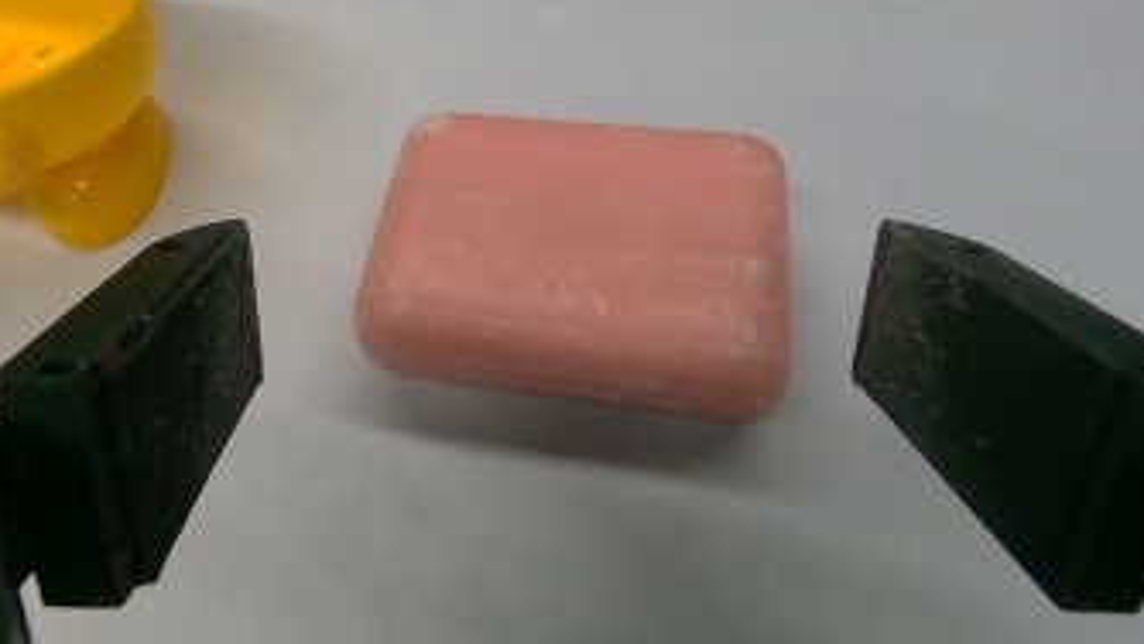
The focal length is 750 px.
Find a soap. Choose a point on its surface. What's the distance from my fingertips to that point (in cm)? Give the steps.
Where the fingertips would meet: at (554, 275), depth ≈ 11.2 cm
Soap: at (580, 258), depth ≈ 13.1 cm
Ahead = object depth - fingertip depth = 13.1 - 11.2 = 1.9 cm
Right of the fingertips ≈ 0.6 cm
Down from the fingertips ≈ -0.2 cm
Straight-line distance = √(ahead² + right² + down²) = √(1.9² + 0.6² + (-0.2)²) = 2.0 cm
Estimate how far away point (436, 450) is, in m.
0.15
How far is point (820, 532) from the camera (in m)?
0.13
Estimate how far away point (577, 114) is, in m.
0.19
